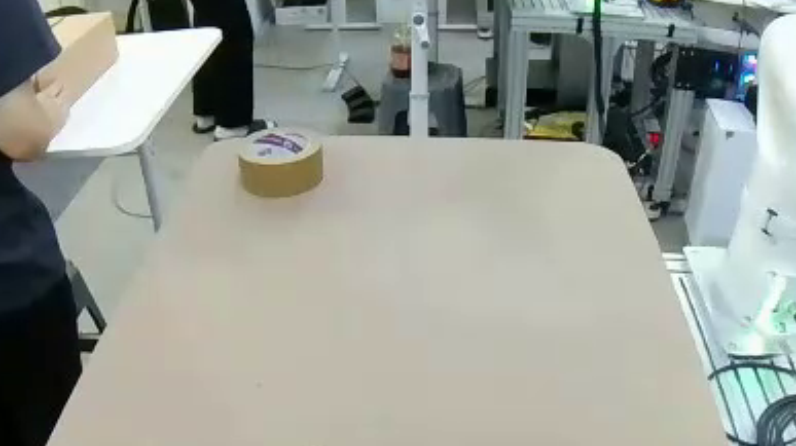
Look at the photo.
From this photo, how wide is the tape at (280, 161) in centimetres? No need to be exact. 10 centimeters
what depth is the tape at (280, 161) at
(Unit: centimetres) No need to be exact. 91 centimeters
